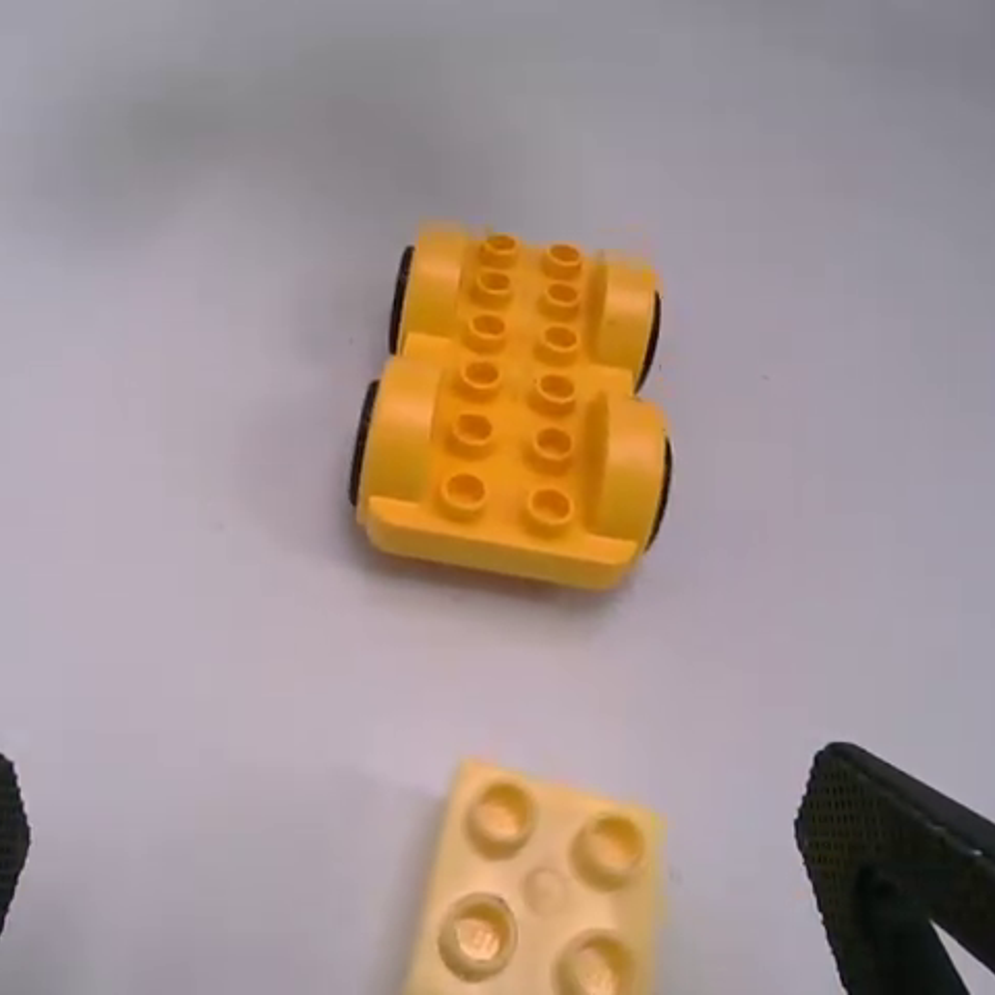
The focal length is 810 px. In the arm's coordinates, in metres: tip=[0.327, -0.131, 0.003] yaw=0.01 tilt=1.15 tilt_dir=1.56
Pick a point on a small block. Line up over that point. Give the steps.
Small block: pixel (539, 890)
Going straight down, the gripper lands at: (406, 898)
Error right in the image ≈ 0.018 m
Error up in the image ≈ -0.003 m
Image right, in the arm's axes = (cos(yaw), sin(yaw)) = (cos(0.01), sin(0.01)) = (1.000, 0.010)
Image up, in the arm's axes = (-sin(yaw), cos(yaw)) = (-0.010, 1.000)
Move = error right · image right + error up · image up = 0.018 · (1.000, 0.010) + (-0.003) · (-0.010, 1.000) = (0.018, -0.003) m
New position = tip + move = (0.327, -0.131) + (0.018, -0.003) = (0.345, -0.134) m
Distance to move = √(0.018² + (-0.003)²) = 0.018 m
Lined up before moving (within 0.02 m)? 0.018 < 0.02, so yes
